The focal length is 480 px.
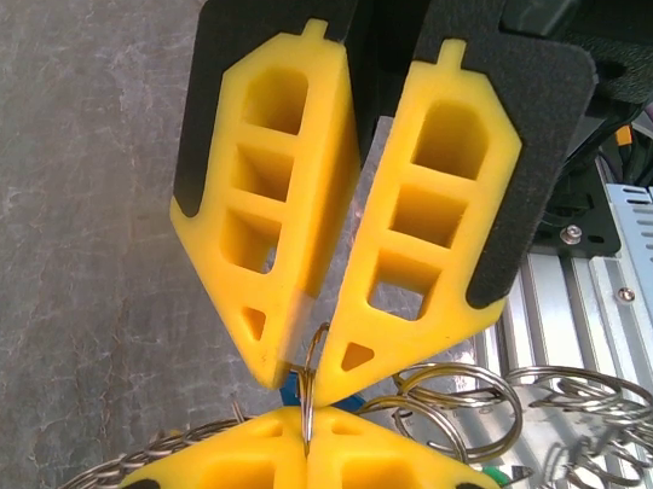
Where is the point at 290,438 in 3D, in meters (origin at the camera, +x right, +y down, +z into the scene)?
(-0.006, 0.031, 0.076)

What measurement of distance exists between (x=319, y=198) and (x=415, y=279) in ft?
0.073

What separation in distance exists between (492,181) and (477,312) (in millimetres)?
21

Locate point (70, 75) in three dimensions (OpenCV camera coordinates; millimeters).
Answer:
(-232, -154, 420)

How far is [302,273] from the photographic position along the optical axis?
0.280 feet

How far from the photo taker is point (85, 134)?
0.378 metres

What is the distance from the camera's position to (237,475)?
0.072 m

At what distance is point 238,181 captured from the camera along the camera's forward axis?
8.5cm

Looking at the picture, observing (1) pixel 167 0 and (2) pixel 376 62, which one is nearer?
(2) pixel 376 62

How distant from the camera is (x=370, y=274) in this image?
0.079m

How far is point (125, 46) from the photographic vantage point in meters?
0.449

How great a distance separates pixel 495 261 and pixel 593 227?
0.310 meters

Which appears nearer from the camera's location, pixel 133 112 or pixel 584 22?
pixel 584 22

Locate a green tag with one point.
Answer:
(503, 481)

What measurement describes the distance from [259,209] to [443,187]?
3.1 cm

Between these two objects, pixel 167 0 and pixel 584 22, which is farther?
pixel 167 0

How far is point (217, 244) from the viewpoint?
84mm

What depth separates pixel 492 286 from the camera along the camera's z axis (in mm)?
76
